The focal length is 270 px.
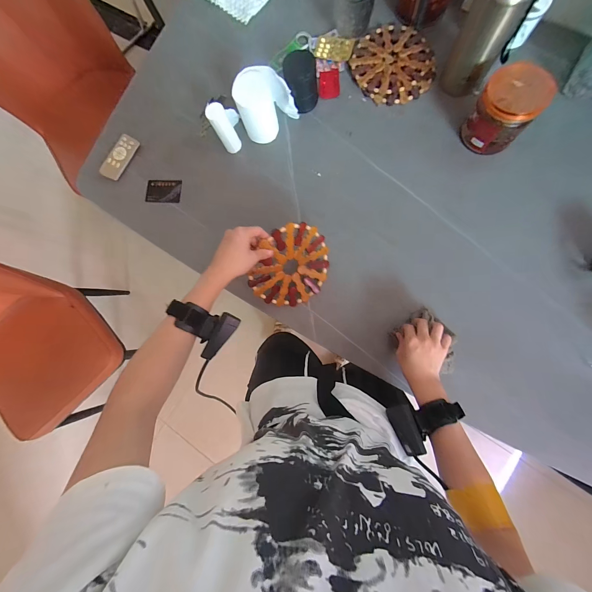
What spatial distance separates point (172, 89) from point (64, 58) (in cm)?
62.2

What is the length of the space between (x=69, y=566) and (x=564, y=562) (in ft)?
6.890

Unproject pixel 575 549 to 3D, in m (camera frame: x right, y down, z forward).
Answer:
(1.285, 1.165, 1.239)

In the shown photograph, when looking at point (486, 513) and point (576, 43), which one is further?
point (576, 43)

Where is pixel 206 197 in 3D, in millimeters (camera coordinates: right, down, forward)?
(-198, -218, 597)

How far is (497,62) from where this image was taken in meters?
0.486

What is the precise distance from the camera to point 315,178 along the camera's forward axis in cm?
56.2

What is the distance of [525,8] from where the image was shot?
1.334ft

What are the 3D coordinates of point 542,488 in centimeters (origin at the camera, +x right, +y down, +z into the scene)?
(121.4, 94.4, 132.5)

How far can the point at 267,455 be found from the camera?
0.233 meters

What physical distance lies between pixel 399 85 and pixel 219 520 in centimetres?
73.2

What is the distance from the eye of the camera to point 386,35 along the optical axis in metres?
0.562

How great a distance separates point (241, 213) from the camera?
23.09 inches

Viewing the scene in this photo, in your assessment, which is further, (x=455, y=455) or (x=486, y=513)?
(x=455, y=455)

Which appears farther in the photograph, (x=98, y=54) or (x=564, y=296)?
(x=98, y=54)

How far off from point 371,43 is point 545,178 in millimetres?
444

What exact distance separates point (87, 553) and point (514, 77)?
2.418 ft

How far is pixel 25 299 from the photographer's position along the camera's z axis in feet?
2.916

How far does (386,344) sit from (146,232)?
56.7 cm

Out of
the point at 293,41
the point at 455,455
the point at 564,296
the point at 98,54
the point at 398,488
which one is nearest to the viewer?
the point at 398,488

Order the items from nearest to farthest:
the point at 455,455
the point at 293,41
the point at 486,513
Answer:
1. the point at 486,513
2. the point at 455,455
3. the point at 293,41

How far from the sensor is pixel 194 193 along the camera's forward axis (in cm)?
59.9

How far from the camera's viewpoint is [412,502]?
212 mm
